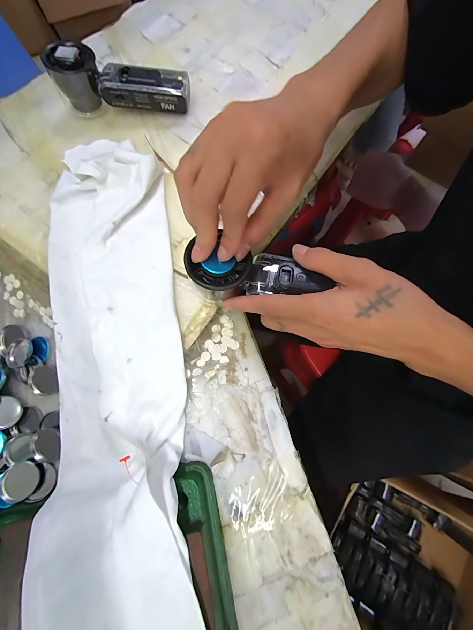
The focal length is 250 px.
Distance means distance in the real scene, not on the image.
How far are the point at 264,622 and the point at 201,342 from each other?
232 mm

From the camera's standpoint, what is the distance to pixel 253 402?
25.1 cm

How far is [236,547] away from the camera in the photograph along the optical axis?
0.215 metres

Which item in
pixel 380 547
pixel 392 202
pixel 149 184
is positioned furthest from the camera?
pixel 380 547

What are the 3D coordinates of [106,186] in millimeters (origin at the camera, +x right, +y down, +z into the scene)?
(-152, -151, 294)

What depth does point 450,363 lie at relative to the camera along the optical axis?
0.184 meters

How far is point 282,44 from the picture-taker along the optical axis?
0.372m

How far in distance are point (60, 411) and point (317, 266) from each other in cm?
27.8

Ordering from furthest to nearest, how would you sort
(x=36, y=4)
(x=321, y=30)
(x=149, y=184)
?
(x=36, y=4), (x=321, y=30), (x=149, y=184)

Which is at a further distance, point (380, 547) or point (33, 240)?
point (380, 547)

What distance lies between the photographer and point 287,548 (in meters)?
0.214

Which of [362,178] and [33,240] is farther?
[362,178]

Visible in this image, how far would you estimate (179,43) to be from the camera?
1.254 feet

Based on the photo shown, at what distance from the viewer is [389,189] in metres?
0.621

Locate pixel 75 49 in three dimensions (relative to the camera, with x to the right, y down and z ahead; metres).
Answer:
(-0.188, -0.310, 0.293)

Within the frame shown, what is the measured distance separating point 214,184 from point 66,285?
200 mm

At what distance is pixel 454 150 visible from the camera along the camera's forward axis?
51.2 cm

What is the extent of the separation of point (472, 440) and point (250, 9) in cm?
75.6

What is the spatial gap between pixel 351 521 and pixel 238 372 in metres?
0.890

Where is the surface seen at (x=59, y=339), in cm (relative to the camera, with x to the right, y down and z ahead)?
(-18.2, 2.6, 25.9)

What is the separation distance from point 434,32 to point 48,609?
1.731 ft

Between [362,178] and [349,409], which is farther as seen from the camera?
[362,178]

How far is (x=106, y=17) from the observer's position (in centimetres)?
166.0
